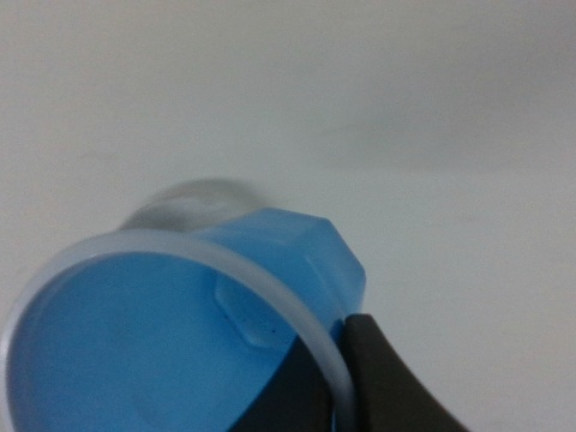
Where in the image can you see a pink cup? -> This image doesn't seem to have a pink cup in it.
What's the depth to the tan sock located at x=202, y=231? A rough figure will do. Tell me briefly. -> I can't tell, because I don't see any tan sock.
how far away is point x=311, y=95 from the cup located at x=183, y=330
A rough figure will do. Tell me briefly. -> The cup located at x=183, y=330 and point x=311, y=95 sit about 11 centimetres from each other.
